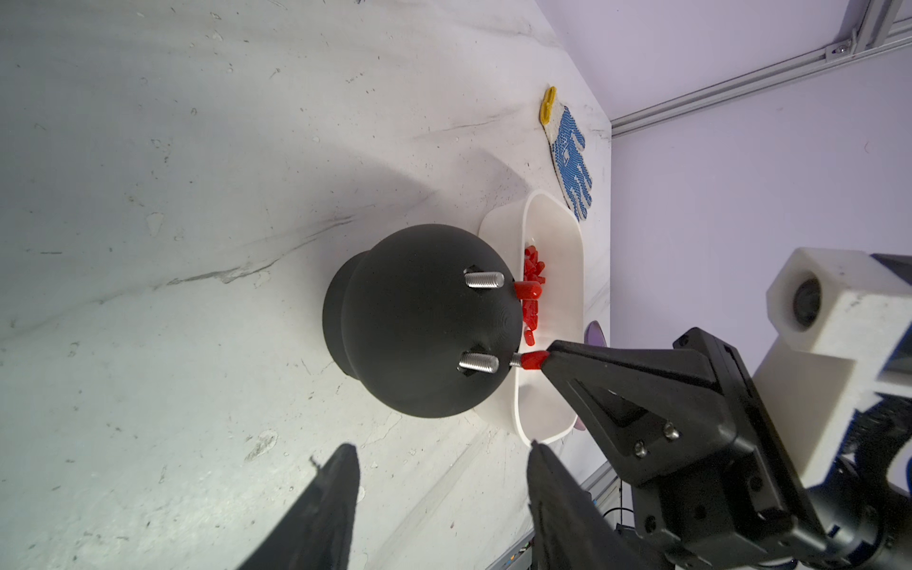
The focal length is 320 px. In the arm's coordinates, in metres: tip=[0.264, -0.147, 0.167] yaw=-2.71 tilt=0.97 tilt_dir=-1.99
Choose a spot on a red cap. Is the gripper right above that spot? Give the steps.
Red cap: pixel (534, 360)
Where the gripper would land: (265, 389)
Offset right in the picture ≈ 0.097 m
Offset up in the picture ≈ 0.018 m
Picture right, in the arm's axes = (cos(yaw), sin(yaw)) = (cos(-2.71), sin(-2.71)) = (-0.908, -0.418)
Picture up, in the arm's axes = (-sin(yaw), cos(yaw)) = (0.418, -0.908)
Move = offset right × picture right + offset up × picture up = 0.097 × (-0.908, -0.418) + 0.018 × (0.418, -0.908) = (-0.081, -0.057) m
New position = tip + move = (0.264, -0.147) + (-0.081, -0.057) = (0.183, -0.204) m
Distance to move = √((-0.081)² + (-0.057)²) = 0.099 m
Lined up (within 0.02 m)? 0.099 ≥ 0.02, so no
